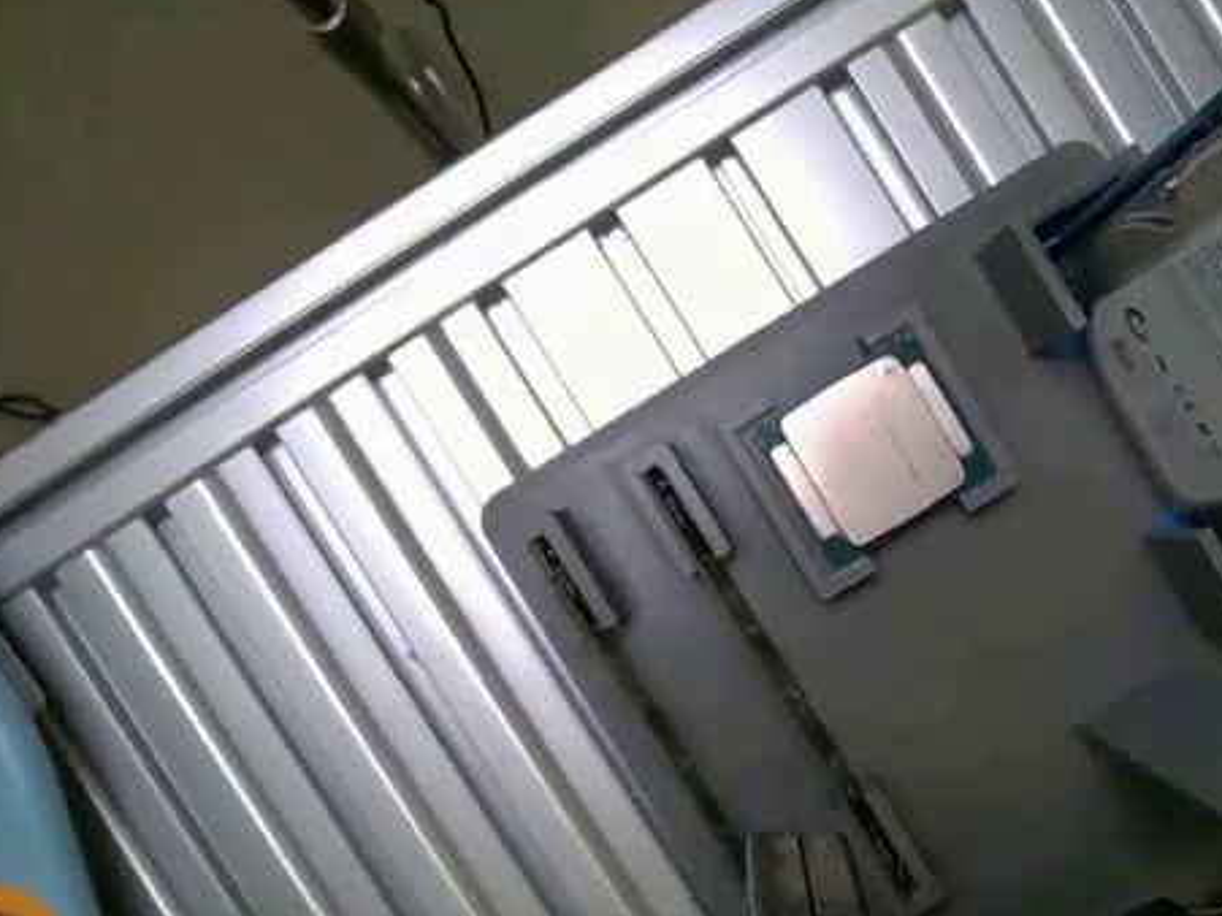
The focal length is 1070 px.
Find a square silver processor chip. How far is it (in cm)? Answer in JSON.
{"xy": [876, 448], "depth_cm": 29.1}
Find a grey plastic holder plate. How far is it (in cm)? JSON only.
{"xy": [1003, 616], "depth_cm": 30.6}
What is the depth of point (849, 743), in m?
0.31
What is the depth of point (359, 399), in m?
0.32
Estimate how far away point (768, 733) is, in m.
0.31
